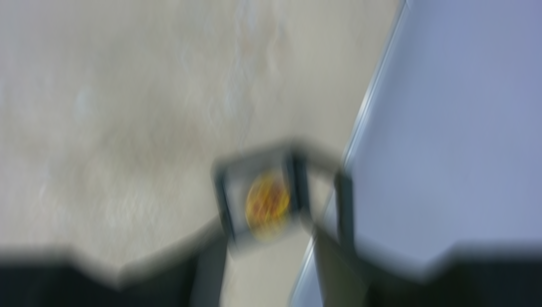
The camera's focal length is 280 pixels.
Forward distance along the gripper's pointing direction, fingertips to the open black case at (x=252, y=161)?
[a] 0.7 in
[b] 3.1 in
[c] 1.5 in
[b] 3.1 in
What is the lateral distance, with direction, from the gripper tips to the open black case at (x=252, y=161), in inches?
left: 0.6 in
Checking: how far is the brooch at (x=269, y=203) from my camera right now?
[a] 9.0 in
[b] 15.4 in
[a] 9.0 in
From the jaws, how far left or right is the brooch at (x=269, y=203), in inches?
left: 0.1 in
